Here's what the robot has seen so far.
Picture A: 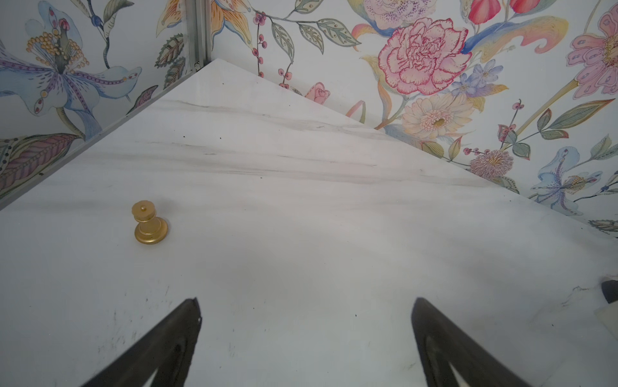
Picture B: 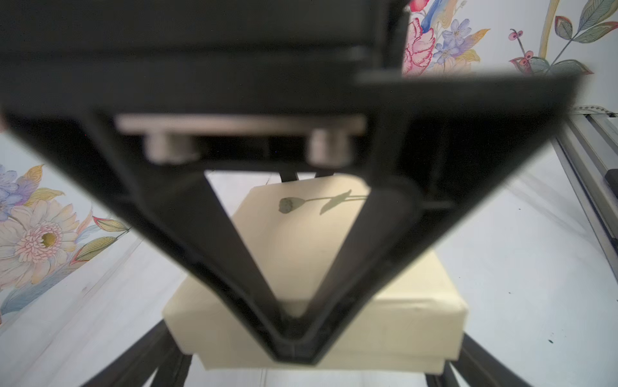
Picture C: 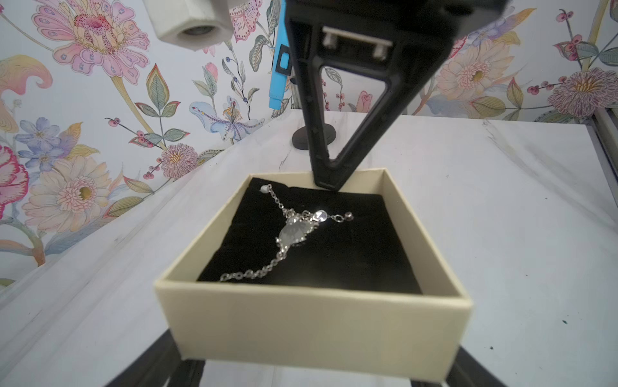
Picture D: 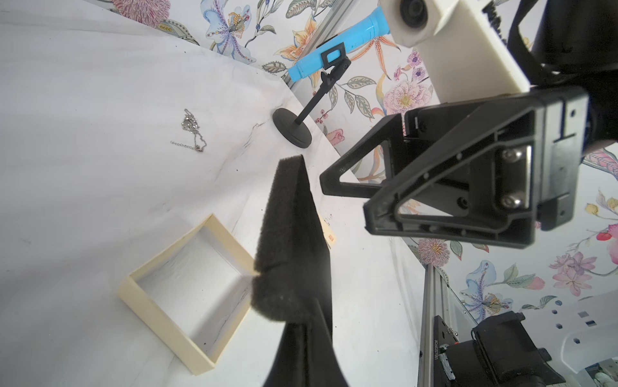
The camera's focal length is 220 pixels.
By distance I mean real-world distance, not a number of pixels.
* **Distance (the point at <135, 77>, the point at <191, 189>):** 179 millimeters
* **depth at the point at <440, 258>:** 646 millimeters
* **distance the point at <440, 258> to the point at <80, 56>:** 845 millimeters
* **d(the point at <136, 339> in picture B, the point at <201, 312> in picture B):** 300 millimeters
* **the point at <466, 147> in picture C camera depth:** 397 millimeters
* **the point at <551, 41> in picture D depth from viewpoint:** 107 millimeters
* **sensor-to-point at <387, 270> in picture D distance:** 451 millimeters
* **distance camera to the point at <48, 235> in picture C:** 387 millimeters
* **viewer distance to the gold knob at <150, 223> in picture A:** 215 millimeters
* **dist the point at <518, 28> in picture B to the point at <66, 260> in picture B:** 946 millimeters
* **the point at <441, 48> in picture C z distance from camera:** 71 millimeters
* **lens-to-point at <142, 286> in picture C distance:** 297 millimeters
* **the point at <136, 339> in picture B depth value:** 267 millimeters
